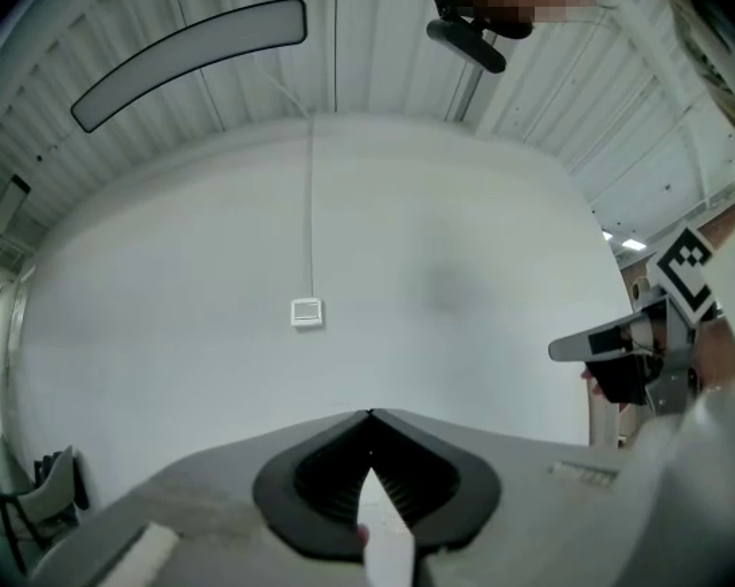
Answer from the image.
Is it pixel (531, 191) or the plain wall at (465, 265) that's farther from the camera? Pixel (531, 191)
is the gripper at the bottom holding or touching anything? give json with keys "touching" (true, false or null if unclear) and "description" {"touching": null, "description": "a white pointed piece shows in front of the black v-shaped part, but it's unclear if it's a held object or part of the gripper"}
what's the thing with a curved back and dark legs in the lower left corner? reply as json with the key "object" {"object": "chair"}
Which one is farther, camera-wise: pixel (515, 357) or pixel (431, 175)? Pixel (431, 175)
Range to the small white box at (308, 310) in millimetres? 538 mm
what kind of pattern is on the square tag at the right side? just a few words black and white blocky marker pattern
Compute the norm of the vector from the small white box at (308, 310) to the plain wall at (465, 265). Report lengths in millimetres. 542 mm
